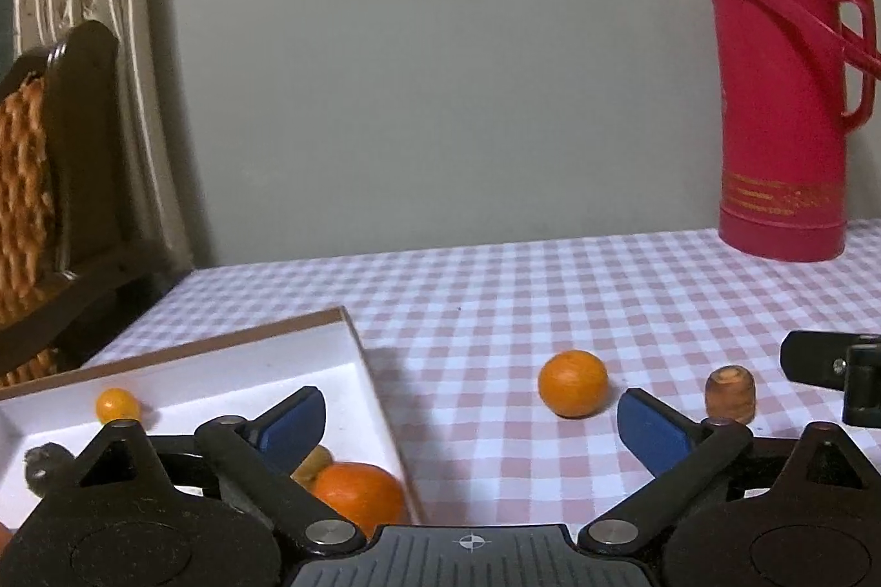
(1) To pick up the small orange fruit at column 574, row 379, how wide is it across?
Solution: 0.039 m
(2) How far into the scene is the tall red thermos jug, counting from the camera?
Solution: 0.334 m
